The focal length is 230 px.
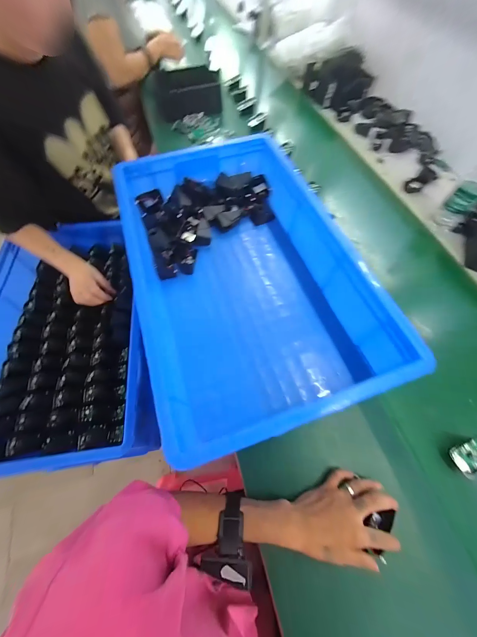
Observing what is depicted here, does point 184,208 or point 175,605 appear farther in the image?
point 184,208

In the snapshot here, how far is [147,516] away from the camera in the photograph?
22.0 centimetres

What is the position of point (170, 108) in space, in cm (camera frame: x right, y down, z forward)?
(-27.9, -86.6, 95.4)

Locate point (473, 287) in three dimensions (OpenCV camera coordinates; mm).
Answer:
(606, -79, 596)

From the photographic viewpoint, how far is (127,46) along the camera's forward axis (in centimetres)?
96.7

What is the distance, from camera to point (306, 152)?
45.61 inches

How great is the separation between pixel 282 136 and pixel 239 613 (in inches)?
65.66

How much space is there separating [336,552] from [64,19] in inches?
39.21

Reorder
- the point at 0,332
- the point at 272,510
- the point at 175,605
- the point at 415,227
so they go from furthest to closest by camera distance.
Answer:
the point at 415,227
the point at 0,332
the point at 272,510
the point at 175,605

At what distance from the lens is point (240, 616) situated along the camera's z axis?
33.1 cm

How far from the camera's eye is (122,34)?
933 millimetres

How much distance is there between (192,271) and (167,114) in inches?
33.27

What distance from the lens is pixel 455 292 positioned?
0.639m

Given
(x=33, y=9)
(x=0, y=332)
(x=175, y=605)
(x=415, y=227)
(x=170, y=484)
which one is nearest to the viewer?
(x=175, y=605)

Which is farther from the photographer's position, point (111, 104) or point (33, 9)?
point (111, 104)

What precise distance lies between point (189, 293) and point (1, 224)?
54.7 centimetres

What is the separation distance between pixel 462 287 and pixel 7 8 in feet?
3.550

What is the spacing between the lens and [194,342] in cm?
50.0

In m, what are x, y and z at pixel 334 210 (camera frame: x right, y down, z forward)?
(0.365, -0.408, 0.877)

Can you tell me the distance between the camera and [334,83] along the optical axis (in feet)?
3.111

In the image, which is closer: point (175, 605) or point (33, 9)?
point (175, 605)

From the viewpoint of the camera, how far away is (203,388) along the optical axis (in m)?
0.451

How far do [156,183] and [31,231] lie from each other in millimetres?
347
